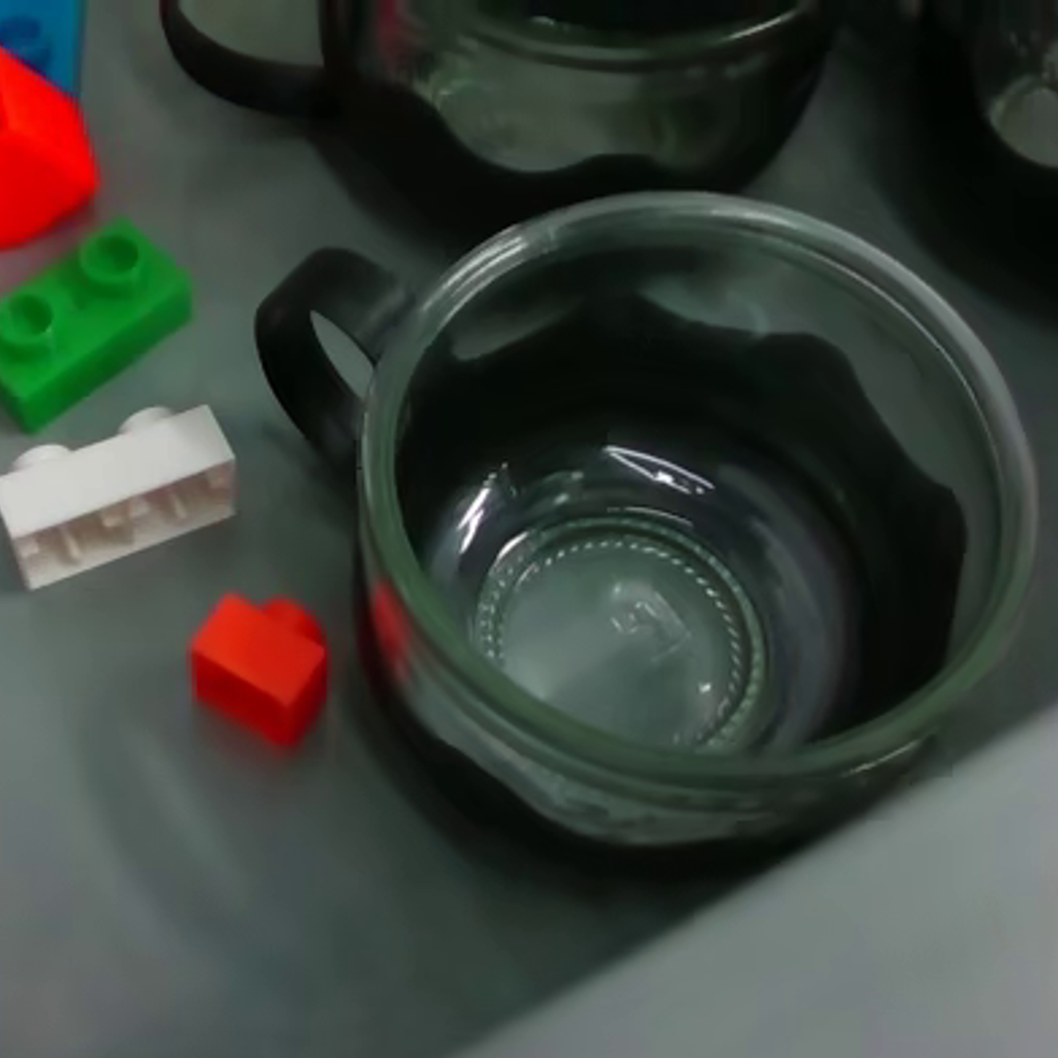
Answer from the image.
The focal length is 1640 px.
How long is it, the white block @ (152,484)? Tell me briefly. -> 0.032 m end to end.
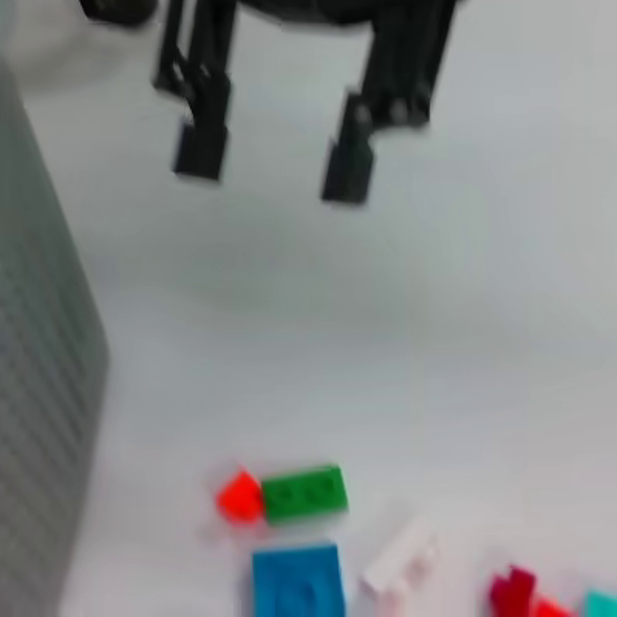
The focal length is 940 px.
How long is it, the green block @ (313,492)? Tell me briefly. -> 0.030 m end to end.
